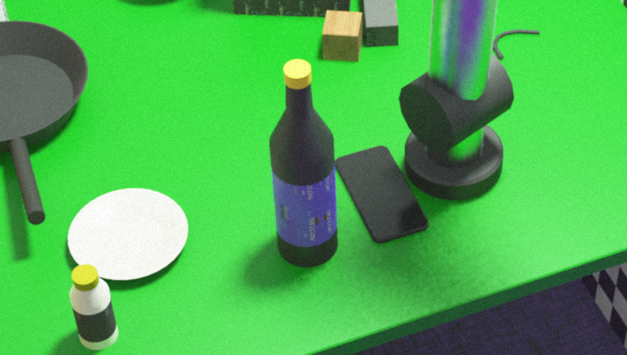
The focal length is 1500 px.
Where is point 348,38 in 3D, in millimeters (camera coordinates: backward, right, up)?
(-2069, 49, 193)

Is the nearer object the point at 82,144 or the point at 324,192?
the point at 324,192

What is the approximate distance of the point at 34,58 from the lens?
212.3 cm

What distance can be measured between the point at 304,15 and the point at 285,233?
46.2 centimetres

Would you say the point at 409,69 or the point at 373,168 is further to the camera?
the point at 409,69

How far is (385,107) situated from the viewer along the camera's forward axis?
6.684 ft

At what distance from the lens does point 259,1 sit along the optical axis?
2154mm

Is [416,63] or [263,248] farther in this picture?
[416,63]

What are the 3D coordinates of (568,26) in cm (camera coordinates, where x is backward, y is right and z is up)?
(-213.5, 36.4, 21.6)

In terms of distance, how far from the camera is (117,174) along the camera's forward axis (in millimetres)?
1971

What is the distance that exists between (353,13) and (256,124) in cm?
21.9

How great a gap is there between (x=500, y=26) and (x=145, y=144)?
538 mm

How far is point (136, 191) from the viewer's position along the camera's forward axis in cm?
192.5

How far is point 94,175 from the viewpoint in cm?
197.1

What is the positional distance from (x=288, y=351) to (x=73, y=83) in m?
0.55

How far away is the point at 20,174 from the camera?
1.90 m

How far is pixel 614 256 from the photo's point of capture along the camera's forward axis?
1.85 meters
